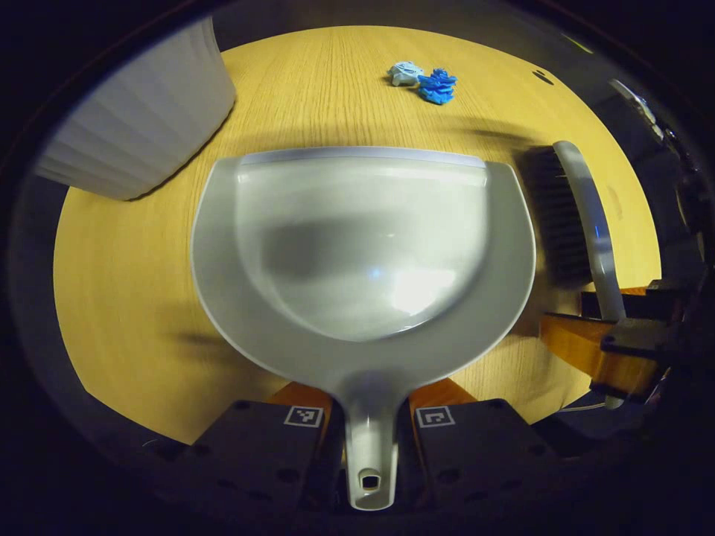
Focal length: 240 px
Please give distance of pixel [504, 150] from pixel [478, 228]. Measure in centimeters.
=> 11.5 cm.
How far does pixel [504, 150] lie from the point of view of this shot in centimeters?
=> 17.1 cm.
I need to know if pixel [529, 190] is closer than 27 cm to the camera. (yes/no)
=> Yes.
